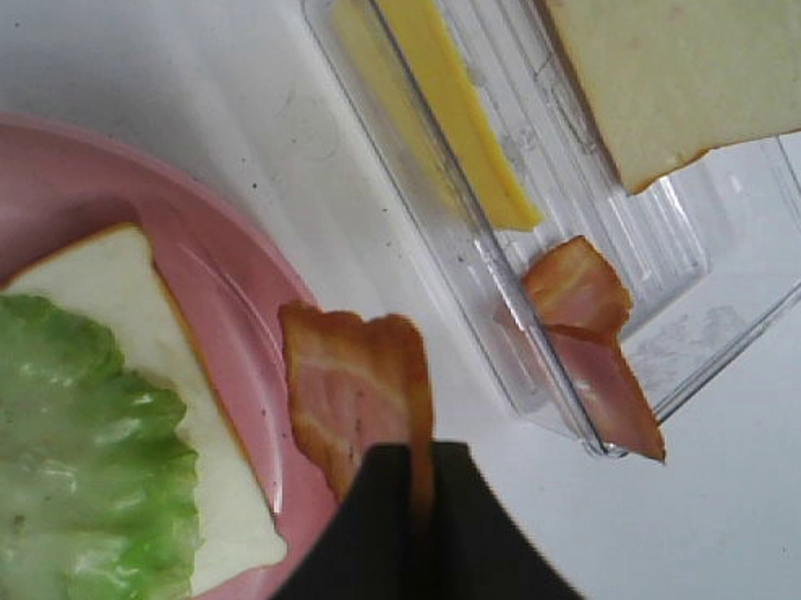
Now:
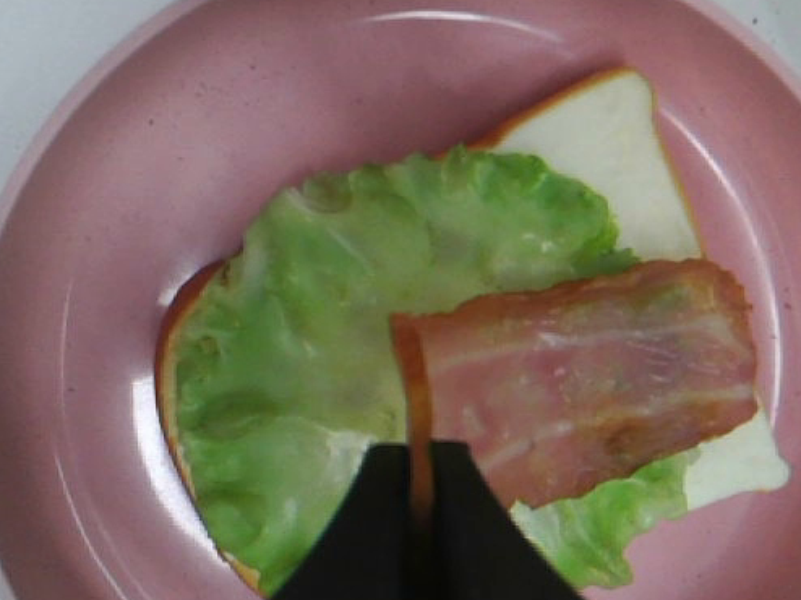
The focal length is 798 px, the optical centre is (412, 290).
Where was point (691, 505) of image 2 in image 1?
[199, 587]
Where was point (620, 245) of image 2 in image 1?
[126, 368]
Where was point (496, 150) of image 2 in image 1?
[7, 292]
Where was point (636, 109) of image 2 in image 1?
[136, 256]
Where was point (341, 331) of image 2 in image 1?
out of view
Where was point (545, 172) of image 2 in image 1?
[51, 310]
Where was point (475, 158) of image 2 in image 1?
out of view
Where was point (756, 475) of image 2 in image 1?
[259, 554]
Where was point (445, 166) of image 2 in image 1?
out of view
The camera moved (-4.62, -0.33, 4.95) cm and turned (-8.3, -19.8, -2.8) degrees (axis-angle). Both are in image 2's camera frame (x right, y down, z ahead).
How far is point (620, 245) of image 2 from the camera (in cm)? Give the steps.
Same point in image 1: (126, 368)
Lens distortion: small
Corrected for the turn = (126, 368) rotated by (8.3, 19.8, 2.8) degrees = (413, 243)
Disparity in x = 413 - 620 = -207 px
Pixels from centre = 413 - 412 = 1 px
Depth = (focal length * move right - pixels from centre * move ahead) / disparity = (798 * (-4.62) - 1 * 4.95) / (-207) = (-3686.76 - 4.95) / (-207) = -3691.71 / (-207) = 17.8 cm
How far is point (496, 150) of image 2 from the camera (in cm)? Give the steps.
Same point in image 1: (7, 292)
Lens distortion: small
Corrected for the turn = (7, 292) rotated by (8.3, 19.8, 2.8) degrees = (313, 169)
Disparity in x = 313 - 496 = -183 px
Pixels from centre = 313 - 412 = -99 px
Depth = (focal length * move right - pixels from centre * move ahead) / disparity = (798 * (-4.62) - (-99) * 4.95) / (-183) = (-3686.76 - (-490.05)) / (-183) = -3196.71 / (-183) = 17.5 cm
